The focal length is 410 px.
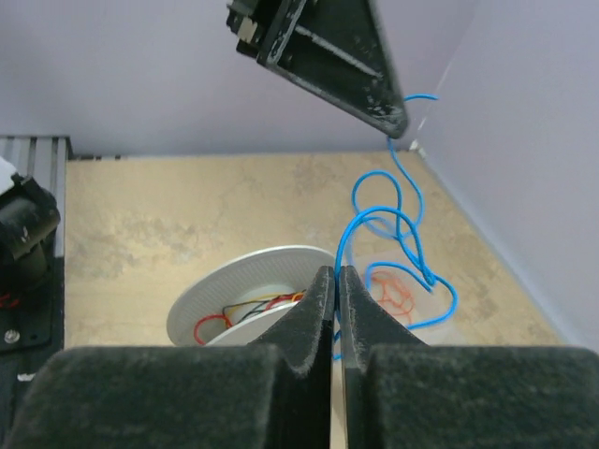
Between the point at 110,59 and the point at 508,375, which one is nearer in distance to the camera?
the point at 508,375

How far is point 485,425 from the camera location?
29mm

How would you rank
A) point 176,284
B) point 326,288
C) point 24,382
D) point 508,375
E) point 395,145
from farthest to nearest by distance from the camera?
point 395,145, point 176,284, point 24,382, point 326,288, point 508,375

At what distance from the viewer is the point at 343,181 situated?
2.675ft

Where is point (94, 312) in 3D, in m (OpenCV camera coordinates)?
(-0.252, 0.110, 0.526)

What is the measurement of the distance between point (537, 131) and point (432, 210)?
240mm

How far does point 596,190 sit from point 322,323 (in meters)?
0.687

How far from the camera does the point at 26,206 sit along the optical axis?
0.446 m

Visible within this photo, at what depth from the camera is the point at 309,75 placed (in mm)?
212

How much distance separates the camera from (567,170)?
0.635 meters

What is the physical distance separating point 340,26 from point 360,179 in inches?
24.64

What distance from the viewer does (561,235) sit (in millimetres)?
656

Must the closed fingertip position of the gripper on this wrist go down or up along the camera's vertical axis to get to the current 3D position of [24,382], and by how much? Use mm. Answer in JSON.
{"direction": "down", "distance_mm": 149}

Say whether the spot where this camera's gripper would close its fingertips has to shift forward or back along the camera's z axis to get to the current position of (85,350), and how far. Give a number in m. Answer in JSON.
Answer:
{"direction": "back", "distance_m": 0.113}

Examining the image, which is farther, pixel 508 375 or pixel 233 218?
pixel 233 218

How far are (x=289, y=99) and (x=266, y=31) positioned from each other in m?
0.630

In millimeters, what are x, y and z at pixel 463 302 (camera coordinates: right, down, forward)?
(275, 131, 655)

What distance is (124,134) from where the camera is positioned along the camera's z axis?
2.492 ft

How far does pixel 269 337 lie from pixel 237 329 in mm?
268

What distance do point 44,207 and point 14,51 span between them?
0.308 meters

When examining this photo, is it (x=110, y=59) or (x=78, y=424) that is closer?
(x=78, y=424)

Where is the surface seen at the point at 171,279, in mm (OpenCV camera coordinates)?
(-175, 76, 581)

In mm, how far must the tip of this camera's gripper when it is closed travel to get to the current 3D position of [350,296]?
41

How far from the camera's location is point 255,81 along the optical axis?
2.505 ft

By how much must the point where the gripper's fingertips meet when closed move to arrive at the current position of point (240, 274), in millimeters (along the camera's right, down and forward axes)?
(-69, 30, 246)

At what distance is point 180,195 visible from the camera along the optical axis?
27.48 inches

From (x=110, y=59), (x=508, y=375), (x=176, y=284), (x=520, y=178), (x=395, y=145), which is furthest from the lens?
(x=395, y=145)
